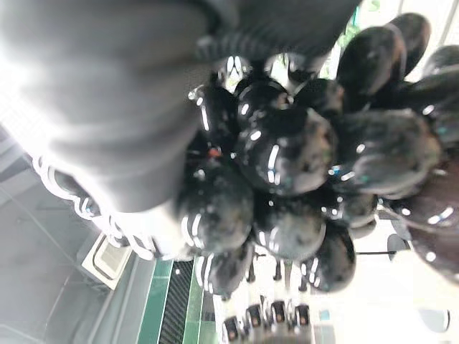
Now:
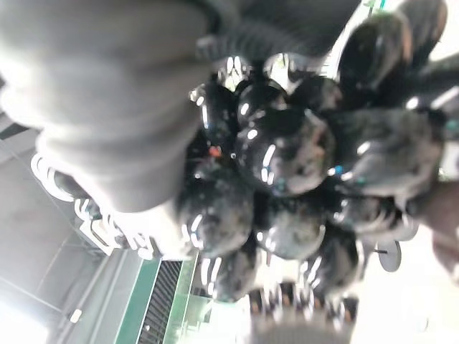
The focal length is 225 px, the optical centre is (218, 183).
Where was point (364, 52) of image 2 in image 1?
moved
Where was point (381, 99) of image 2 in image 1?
on the gripper
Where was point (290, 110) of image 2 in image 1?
on the gripper
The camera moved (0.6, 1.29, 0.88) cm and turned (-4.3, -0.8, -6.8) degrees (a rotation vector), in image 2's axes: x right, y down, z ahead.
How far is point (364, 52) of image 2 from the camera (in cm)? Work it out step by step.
Same point in image 1: it moved, so can't triangulate
Depth by eye ≈ 7.3 cm
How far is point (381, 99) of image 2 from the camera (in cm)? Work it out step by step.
Same point in image 1: it moves with the camera, so can't triangulate
Depth by eye ≈ 7.8 cm
